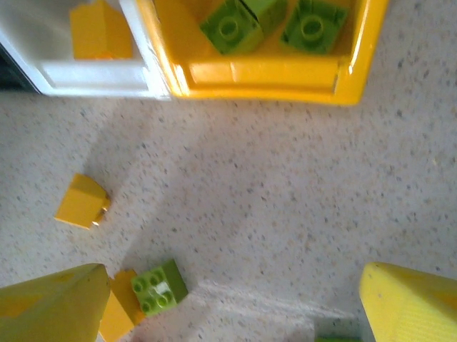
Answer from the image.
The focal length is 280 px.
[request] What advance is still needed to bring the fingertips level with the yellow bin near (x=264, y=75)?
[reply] 104 millimetres in the pointing direction.
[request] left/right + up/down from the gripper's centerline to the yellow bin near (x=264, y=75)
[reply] Correction is 19 millimetres to the right and 52 millimetres up.
